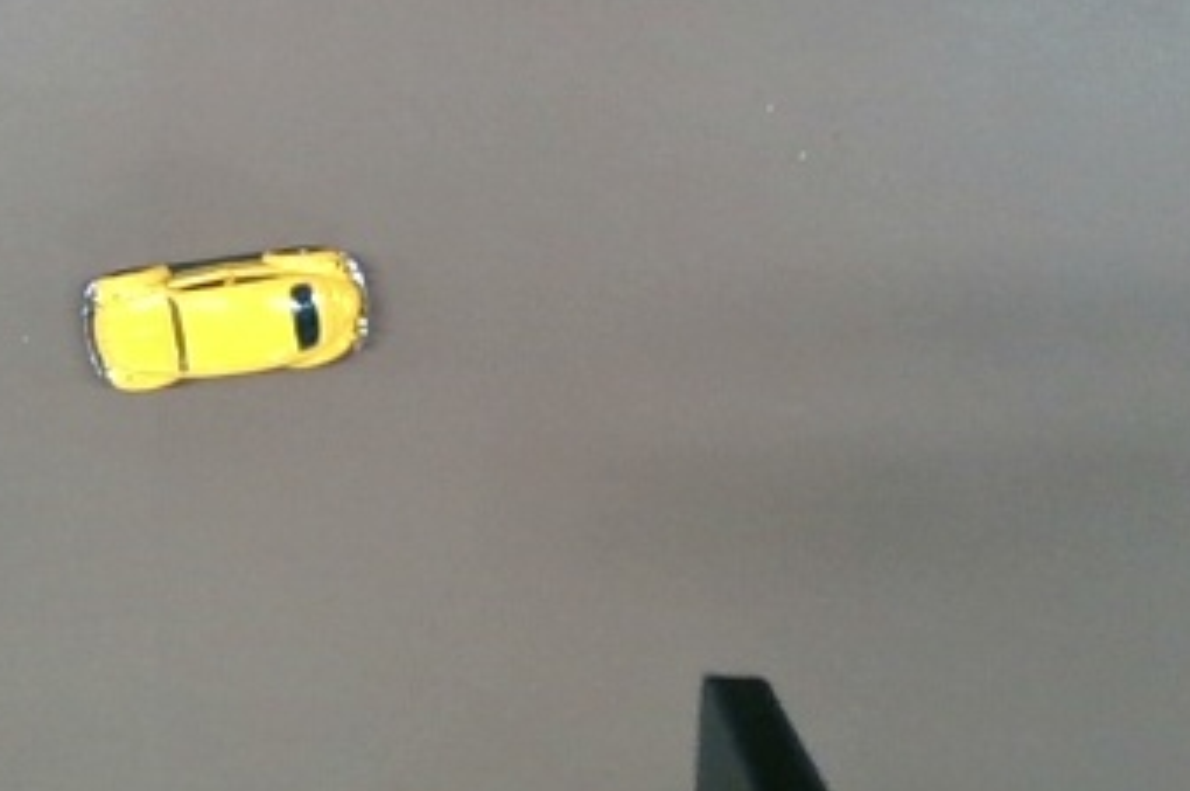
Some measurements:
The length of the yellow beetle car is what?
Around 0.112 metres, longest side.

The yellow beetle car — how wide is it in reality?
Something like 0.043 metres.

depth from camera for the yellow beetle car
Roughly 0.514 metres from the viewpoint.

